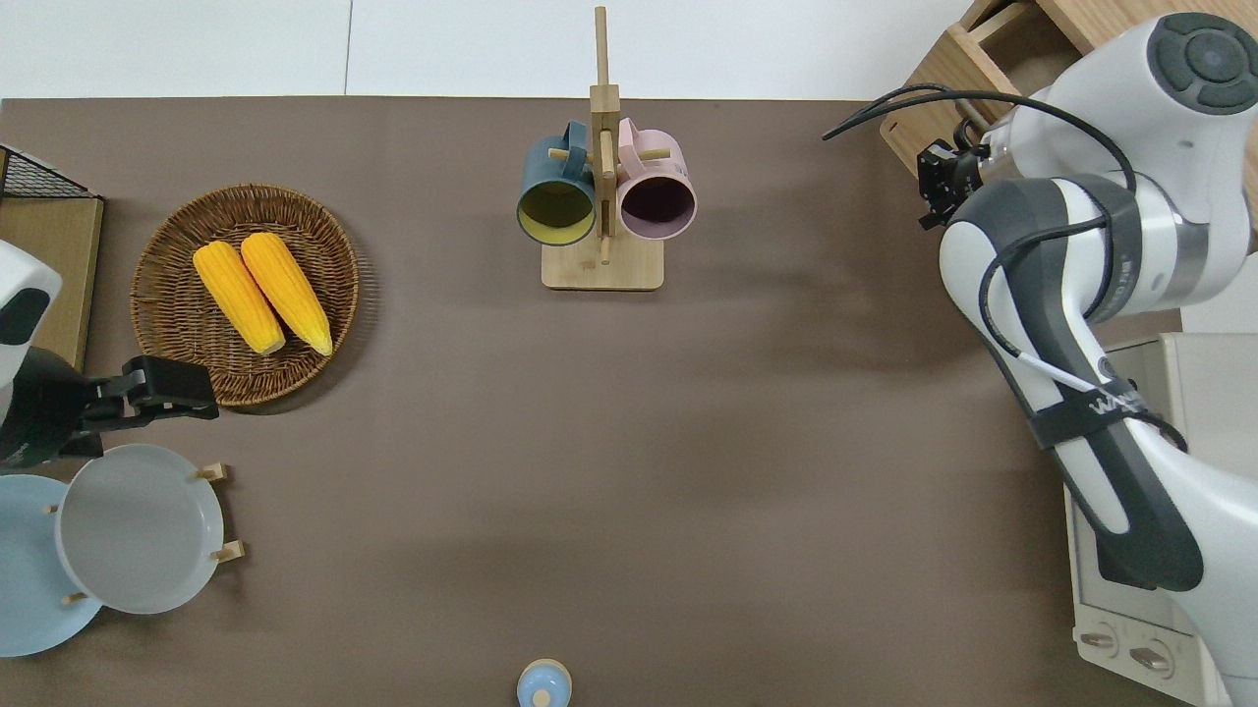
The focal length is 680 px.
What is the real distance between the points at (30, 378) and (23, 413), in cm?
2.0
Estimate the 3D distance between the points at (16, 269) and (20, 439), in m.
0.10
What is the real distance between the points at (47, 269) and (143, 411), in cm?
13.5
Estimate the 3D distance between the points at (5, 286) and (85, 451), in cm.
21.6
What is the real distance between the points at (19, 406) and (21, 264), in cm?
7.8
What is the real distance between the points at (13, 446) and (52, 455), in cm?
3.1
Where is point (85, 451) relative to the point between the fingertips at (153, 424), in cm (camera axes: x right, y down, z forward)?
-3.7, 1.8, -1.8
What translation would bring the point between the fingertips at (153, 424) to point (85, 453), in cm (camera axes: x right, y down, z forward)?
-3.7, 1.9, -1.8
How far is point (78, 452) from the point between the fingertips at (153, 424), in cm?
4.8
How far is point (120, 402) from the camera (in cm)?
43.0
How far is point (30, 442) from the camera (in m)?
0.38
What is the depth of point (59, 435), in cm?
39.4
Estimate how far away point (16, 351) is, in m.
0.35
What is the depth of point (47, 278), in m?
0.35
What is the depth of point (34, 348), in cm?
39.6
